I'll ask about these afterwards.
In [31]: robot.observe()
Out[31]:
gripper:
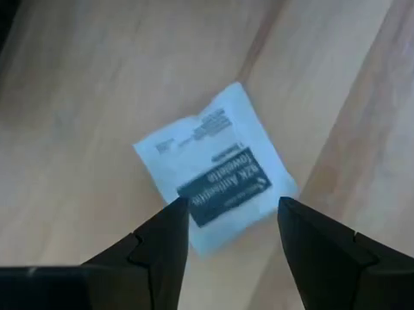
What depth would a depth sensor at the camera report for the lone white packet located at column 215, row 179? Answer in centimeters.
12.3 cm
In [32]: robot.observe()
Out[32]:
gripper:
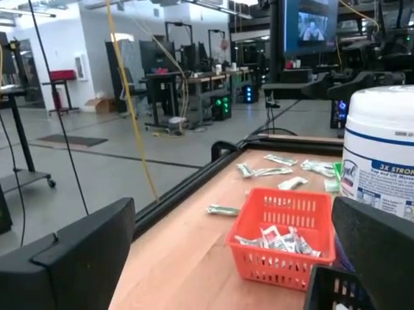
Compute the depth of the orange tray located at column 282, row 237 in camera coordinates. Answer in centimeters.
36.8 cm
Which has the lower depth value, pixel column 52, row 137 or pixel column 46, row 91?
Pixel column 52, row 137
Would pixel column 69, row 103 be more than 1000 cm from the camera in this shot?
No
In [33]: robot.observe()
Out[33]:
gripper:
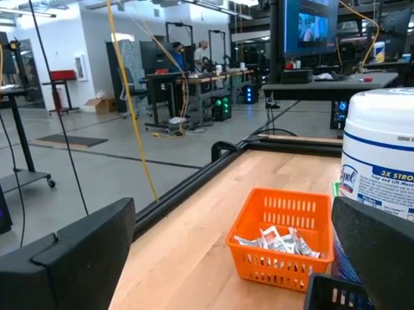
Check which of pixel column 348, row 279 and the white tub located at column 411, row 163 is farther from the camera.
Pixel column 348, row 279
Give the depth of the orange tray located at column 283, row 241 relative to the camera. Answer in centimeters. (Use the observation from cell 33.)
35.6 cm
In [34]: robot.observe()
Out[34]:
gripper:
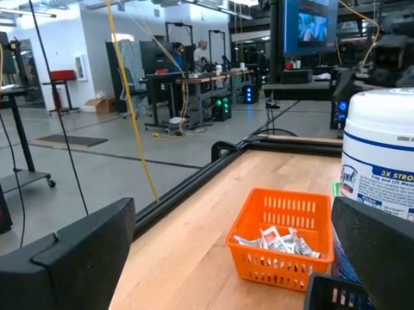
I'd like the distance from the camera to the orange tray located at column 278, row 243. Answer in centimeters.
35.4 cm
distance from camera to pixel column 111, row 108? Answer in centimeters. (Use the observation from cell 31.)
12.2 cm
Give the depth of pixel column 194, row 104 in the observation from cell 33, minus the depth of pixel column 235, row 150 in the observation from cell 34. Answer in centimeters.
321.5 cm
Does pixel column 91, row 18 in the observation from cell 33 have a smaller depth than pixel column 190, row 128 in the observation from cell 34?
No
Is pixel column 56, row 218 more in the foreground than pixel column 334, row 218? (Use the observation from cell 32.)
No
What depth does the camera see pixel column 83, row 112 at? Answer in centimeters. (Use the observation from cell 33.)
516.7 cm
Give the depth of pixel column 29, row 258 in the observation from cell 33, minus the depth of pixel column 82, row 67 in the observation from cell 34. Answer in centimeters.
-486.1 cm
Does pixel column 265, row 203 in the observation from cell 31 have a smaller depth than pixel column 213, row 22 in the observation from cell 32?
Yes
